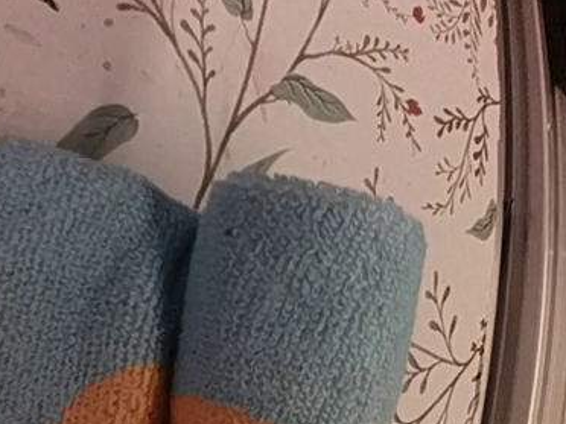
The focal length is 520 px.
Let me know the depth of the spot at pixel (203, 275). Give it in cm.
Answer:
about 8.2 cm
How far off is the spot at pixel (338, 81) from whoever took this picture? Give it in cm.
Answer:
about 15.4 cm
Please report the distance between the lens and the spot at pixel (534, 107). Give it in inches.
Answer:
about 9.8 in
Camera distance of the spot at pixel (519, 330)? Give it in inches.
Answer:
about 8.4 in
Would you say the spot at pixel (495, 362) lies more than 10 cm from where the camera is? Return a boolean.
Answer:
true
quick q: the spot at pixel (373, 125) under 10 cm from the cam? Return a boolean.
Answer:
false
